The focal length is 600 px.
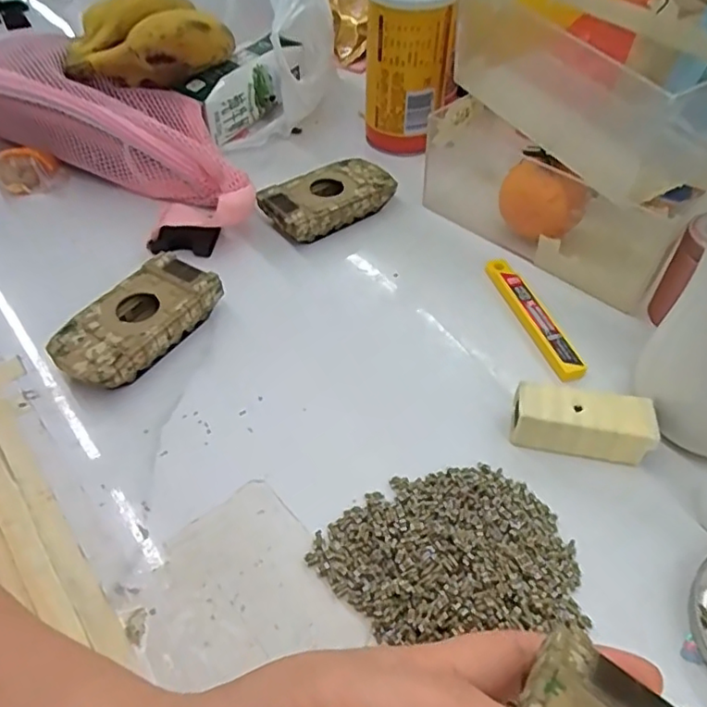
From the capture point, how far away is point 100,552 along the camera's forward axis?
0.276m

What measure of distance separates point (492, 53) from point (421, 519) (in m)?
0.337

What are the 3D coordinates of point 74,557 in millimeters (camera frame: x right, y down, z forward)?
(-128, 93, 274)

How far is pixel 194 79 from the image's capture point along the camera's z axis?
49.1 centimetres

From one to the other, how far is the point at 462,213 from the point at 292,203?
0.470ft

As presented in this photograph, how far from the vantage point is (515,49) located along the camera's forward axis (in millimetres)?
437

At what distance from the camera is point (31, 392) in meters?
0.336

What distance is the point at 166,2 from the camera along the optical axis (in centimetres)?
45.5

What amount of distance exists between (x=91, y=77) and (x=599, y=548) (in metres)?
0.471

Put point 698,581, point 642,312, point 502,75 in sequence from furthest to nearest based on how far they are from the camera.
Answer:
point 502,75
point 642,312
point 698,581

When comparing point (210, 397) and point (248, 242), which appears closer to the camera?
point (210, 397)

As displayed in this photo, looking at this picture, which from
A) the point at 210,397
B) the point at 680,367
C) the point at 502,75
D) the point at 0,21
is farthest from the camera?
the point at 0,21

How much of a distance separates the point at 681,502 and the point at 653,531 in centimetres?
2.3

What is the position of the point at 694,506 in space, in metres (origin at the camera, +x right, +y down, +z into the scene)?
(0.164, 0.074, 0.288)

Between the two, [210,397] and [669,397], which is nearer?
[669,397]

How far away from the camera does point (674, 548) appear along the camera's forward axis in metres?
0.276

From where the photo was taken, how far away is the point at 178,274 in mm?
367

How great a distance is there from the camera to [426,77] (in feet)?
1.515

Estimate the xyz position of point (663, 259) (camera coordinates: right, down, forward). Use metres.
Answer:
(0.178, -0.054, 0.345)

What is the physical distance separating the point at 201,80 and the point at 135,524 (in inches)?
14.65

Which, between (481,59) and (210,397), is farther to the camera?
(481,59)

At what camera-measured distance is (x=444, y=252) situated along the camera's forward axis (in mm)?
420

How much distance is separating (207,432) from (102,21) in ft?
1.092
